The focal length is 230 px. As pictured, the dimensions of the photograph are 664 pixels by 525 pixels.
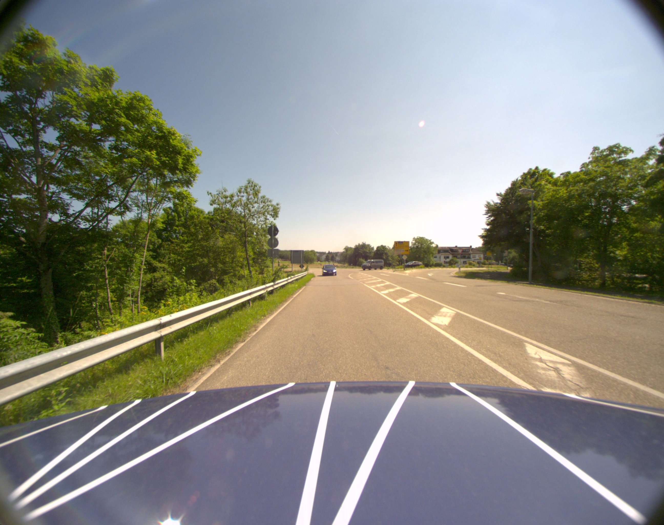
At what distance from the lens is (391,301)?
9854 mm

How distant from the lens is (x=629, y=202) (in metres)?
16.4

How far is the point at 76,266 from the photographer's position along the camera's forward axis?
8.91 metres

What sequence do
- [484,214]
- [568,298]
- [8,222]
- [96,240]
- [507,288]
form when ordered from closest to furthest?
[8,222] < [96,240] < [568,298] < [507,288] < [484,214]

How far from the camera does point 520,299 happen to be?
31.5 feet

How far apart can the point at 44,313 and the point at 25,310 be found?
46.2 inches

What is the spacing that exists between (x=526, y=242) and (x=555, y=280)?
27.1ft

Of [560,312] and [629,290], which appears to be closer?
[560,312]

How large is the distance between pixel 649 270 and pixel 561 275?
5502 mm

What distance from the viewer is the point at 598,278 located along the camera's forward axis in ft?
55.9

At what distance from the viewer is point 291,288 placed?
46.7 ft

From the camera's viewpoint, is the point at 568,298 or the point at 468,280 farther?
the point at 468,280

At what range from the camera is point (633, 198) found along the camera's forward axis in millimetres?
14102

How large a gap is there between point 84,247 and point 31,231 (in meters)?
1.33

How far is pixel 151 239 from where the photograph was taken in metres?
28.8

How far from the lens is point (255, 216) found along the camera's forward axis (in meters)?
20.8

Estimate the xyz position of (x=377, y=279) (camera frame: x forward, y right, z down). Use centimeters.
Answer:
(2231, 421, 134)

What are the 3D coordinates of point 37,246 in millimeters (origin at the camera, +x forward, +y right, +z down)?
(7339, -9298, -580)

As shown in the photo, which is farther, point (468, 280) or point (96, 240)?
point (468, 280)

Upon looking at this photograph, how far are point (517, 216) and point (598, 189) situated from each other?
8272 millimetres

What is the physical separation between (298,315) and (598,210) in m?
21.5

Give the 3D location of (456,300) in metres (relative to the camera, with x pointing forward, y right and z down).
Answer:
(9.60, 5.09, 1.45)

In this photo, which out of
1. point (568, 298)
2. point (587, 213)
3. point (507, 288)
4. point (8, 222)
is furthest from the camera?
point (587, 213)
